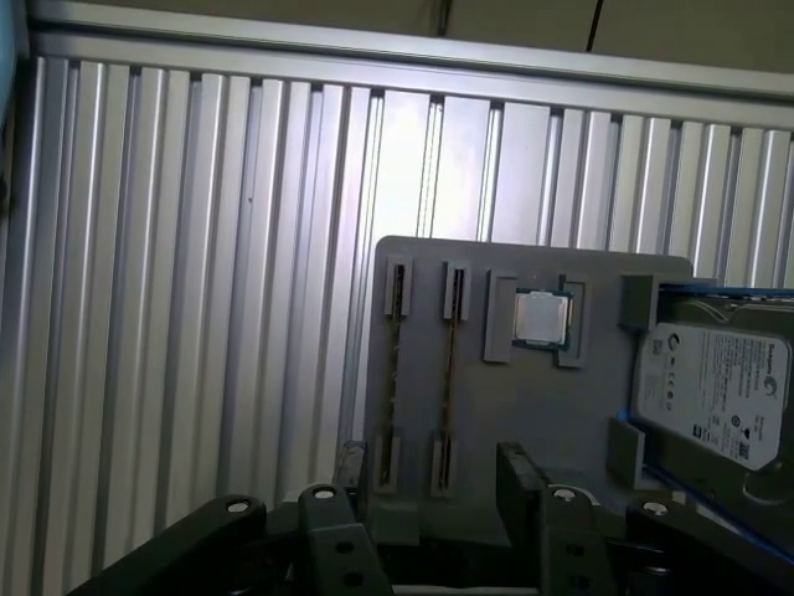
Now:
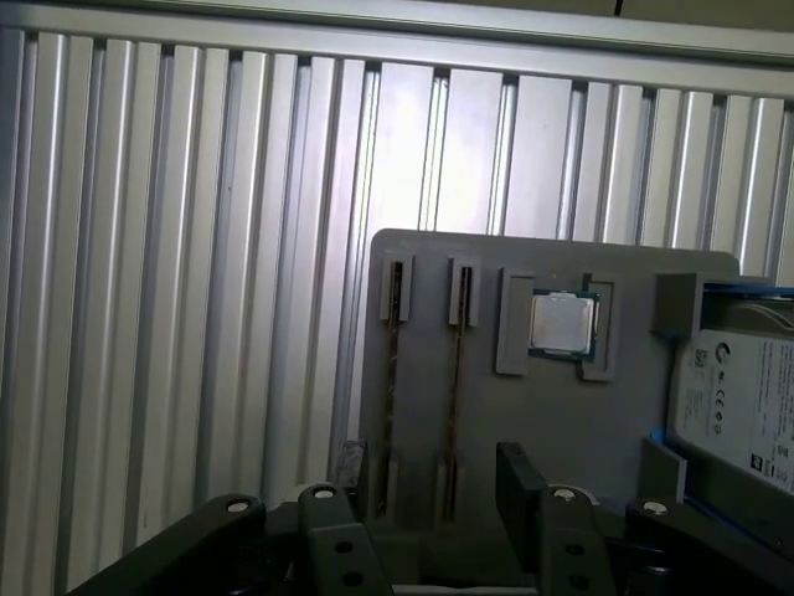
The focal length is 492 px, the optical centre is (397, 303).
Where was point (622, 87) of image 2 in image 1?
[593, 113]
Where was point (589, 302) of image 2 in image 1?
[564, 299]
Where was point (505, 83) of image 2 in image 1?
[492, 108]
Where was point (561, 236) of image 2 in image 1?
[541, 241]
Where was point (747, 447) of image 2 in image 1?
[691, 419]
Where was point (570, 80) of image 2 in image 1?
[548, 106]
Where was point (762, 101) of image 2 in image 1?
[712, 126]
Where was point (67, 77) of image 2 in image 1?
[105, 101]
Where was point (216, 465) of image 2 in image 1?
[238, 443]
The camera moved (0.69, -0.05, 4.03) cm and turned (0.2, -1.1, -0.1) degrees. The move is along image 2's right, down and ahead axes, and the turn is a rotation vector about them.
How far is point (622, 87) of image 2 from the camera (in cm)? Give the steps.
Match in image 1: (593, 113)
Lens distortion: small
Corrected for the turn = (593, 113) rotated by (-0.2, 1.1, 0.1) degrees = (604, 114)
Shift in y = 114 − 87 = 27 px
Pixels from centre = 114 − 303 = -189 px
Depth = (focal length × move down − pixels from centre × move ahead) / shift = (492 × (-0.05) − (-189) × 4.03) / 27 = (-24.6 − (-761.67)) / 27 = 737.07 / 27 = 27.3 cm
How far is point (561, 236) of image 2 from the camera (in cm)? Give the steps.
Match in image 1: (541, 241)
Lens distortion: small
Corrected for the turn = (541, 241) rotated by (-0.2, 1.1, 0.1) degrees = (551, 243)
Shift in x = 551 − 561 = -10 px
Pixels from centre = 551 − 397 = 154 px
Depth = (focal length × move right − pixels from centre × move ahead) / shift = (492 × 0.69 − 154 × 4.03) / (-10) = (339.48 − 620.62) / (-10) = -281.14 / (-10) = 28.1 cm
